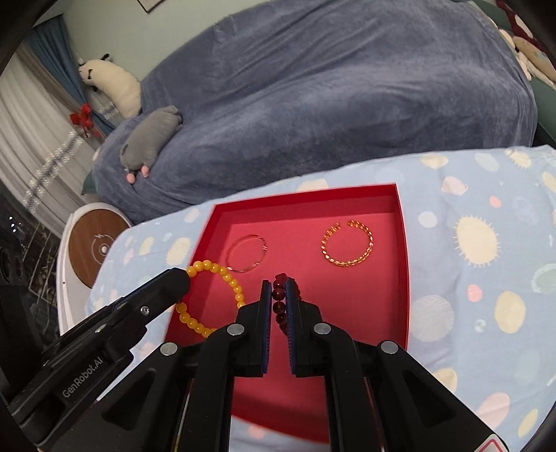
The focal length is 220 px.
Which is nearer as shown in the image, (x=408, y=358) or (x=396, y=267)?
(x=408, y=358)

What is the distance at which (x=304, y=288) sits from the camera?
228 millimetres

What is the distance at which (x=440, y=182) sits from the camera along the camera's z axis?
22.7 centimetres

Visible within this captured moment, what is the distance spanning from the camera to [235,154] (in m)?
0.75

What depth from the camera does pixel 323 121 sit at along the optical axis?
62.3 centimetres

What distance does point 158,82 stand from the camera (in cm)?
105.6

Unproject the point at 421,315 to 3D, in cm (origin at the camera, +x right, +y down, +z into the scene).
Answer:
(13.6, 8.3, 15.8)

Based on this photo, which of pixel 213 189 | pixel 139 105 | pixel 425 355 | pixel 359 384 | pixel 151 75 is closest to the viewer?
pixel 359 384

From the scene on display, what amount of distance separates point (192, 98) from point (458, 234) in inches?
53.42

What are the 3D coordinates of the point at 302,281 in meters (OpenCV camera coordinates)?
(0.027, 0.061, 0.234)

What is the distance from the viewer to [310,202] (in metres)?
0.26

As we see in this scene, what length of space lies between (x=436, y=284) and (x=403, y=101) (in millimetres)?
618

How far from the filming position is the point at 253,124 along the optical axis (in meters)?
0.70

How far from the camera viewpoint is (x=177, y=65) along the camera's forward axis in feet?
3.17

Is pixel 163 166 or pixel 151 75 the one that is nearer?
pixel 163 166

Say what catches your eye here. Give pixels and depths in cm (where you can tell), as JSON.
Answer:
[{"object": "red tray", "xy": [402, 244], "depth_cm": 17.4}, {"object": "round wooden-topped stand", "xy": [93, 247], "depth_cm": 82.1}, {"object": "blue blanket", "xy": [330, 87], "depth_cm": 62.3}, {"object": "dark red bead bracelet", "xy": [280, 303]}, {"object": "yellow bead bracelet", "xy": [224, 274]}, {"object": "spotted cloth", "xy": [487, 279]}]

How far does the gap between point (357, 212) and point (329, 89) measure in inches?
22.90

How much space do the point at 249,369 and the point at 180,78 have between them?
148.0cm
